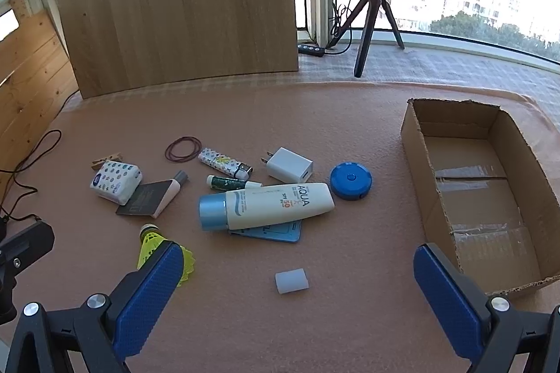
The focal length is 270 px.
What's the biggest dimension of the sunscreen tube near (274,204) (cm)? 14.2
What's the 3D distance the cardboard box near (489,208) to the sunscreen tube near (274,204) (cm)? 26.9
